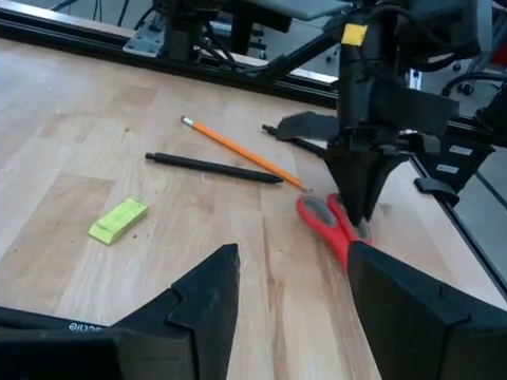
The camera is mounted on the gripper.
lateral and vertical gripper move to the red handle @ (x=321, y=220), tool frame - 5 cm right and 8 cm down.
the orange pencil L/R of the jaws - Left.
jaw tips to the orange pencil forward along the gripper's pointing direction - 33 cm.
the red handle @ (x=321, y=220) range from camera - 34 cm.
